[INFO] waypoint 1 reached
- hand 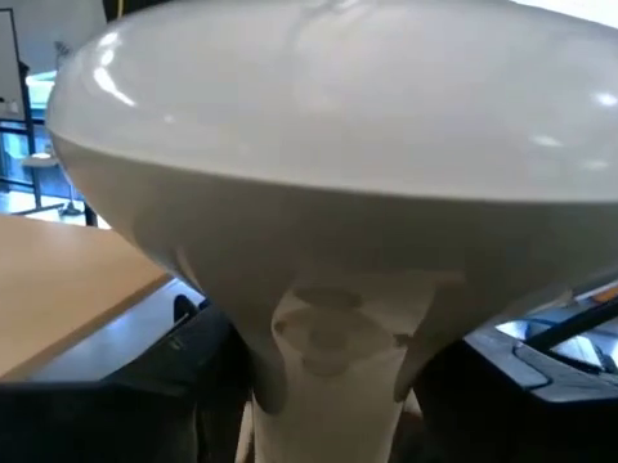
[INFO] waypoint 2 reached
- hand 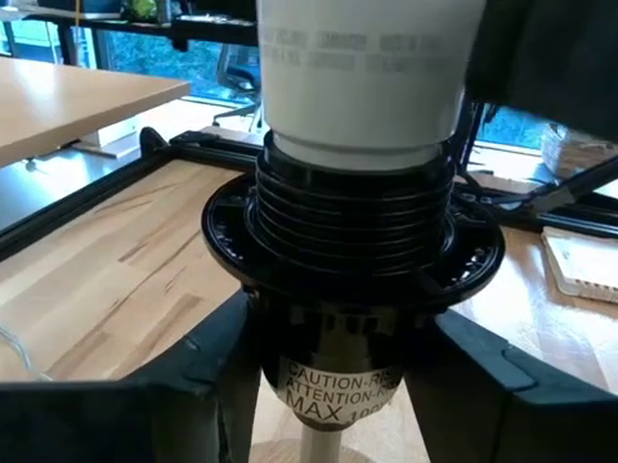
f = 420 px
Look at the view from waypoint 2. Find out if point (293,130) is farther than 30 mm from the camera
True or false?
true

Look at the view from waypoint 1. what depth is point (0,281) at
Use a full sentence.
The depth of point (0,281) is 682 mm.

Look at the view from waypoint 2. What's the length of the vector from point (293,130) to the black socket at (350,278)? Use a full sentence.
The straight-line distance between point (293,130) and the black socket at (350,278) is 28 mm.

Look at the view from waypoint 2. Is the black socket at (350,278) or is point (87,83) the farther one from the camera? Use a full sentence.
Between the black socket at (350,278) and point (87,83), the greater distance from the camera belongs to point (87,83).

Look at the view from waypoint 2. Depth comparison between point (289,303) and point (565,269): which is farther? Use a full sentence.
Of point (289,303) and point (565,269), the one sitting further away is point (565,269).

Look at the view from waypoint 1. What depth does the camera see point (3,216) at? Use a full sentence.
The camera sees point (3,216) at a depth of 1032 mm.

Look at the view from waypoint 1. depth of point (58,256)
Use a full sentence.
The range from the camera to point (58,256) is 816 mm.

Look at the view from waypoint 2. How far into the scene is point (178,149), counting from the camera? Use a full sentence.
Measured from the camera, point (178,149) is 634 mm away.

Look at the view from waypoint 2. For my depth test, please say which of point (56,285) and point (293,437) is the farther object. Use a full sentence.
Checking point (56,285) against point (293,437), the farther from the camera turns out to be point (56,285).

